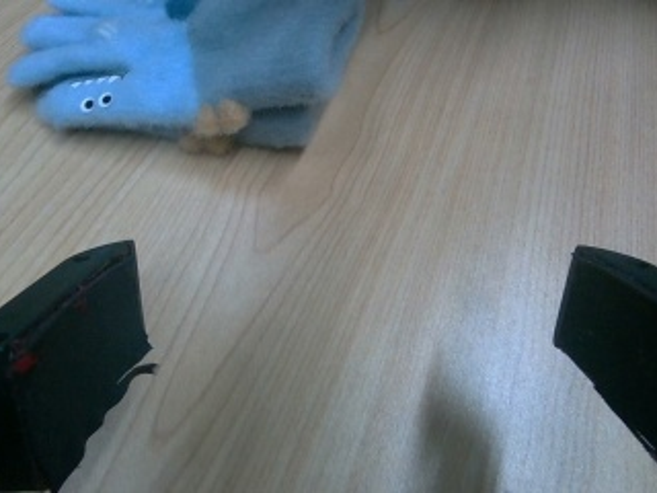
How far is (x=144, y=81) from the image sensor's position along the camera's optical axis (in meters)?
0.15

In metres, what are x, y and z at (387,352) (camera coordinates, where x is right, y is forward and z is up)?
(0.016, 0.122, -0.029)

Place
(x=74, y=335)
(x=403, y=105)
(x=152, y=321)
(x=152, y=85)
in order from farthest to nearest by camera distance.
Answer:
(x=403, y=105) → (x=152, y=85) → (x=152, y=321) → (x=74, y=335)

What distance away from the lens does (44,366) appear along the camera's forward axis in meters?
0.06

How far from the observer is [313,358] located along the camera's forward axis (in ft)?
0.39

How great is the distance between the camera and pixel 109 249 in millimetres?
79

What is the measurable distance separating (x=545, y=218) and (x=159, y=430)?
0.440ft

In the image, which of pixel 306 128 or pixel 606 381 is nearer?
pixel 606 381

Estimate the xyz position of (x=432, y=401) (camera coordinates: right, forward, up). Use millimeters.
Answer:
(27, 116, -40)

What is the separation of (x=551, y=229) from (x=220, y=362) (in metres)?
0.11

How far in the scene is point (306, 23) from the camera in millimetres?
142

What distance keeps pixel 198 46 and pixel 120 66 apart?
1.14 inches

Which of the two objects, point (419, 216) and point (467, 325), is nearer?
point (467, 325)

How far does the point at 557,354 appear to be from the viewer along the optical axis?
0.413 feet

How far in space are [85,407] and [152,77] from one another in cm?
11.8

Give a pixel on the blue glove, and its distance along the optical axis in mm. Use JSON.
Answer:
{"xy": [202, 62], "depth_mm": 149}

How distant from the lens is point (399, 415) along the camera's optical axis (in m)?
0.11

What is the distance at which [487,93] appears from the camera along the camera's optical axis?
7.32 inches
